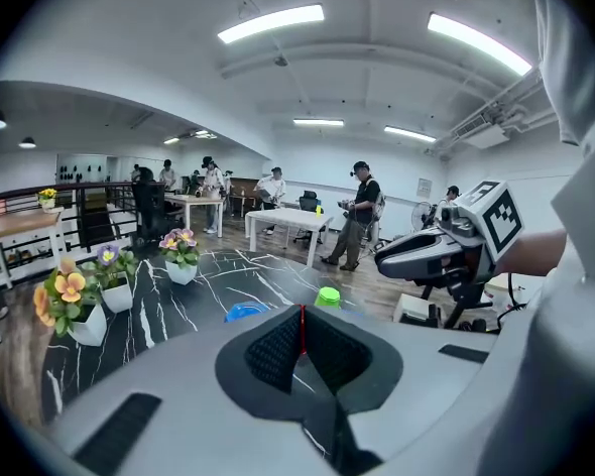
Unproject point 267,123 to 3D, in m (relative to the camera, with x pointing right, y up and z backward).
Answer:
(-0.923, 3.474, -3.928)

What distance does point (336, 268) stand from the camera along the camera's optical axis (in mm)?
2359

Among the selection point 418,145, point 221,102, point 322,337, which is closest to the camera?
point 322,337

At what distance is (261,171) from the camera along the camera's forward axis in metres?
4.58

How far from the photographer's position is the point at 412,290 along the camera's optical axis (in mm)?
1869

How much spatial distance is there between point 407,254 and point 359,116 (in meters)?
4.59

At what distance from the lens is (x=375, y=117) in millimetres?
2987

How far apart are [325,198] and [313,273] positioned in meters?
4.14

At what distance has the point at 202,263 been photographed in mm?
503

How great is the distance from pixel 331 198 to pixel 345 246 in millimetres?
2461

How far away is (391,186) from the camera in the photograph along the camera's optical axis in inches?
151.41

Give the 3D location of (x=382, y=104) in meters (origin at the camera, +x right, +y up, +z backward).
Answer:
(1.910, 3.005, -2.460)

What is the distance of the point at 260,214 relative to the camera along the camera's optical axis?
5.476 ft

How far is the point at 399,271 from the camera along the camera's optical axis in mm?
155

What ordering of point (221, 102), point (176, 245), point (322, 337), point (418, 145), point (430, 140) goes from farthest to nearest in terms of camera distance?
1. point (418, 145)
2. point (430, 140)
3. point (221, 102)
4. point (176, 245)
5. point (322, 337)

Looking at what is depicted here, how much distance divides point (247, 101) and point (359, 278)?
183.64 inches

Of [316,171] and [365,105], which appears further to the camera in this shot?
[316,171]

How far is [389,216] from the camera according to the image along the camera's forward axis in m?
3.99

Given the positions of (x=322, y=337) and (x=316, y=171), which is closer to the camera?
(x=322, y=337)

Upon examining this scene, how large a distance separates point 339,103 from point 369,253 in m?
3.65

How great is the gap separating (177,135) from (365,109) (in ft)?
19.10

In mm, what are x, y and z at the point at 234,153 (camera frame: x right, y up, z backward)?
(-2111, 2789, -4478)
